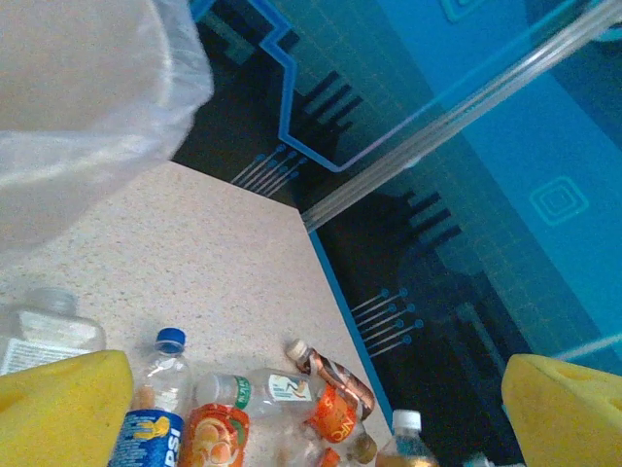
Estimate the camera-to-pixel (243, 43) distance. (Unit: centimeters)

51.0

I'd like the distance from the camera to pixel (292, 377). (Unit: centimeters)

49.5

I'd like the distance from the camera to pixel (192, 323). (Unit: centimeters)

49.0

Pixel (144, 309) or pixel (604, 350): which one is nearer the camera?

pixel (144, 309)

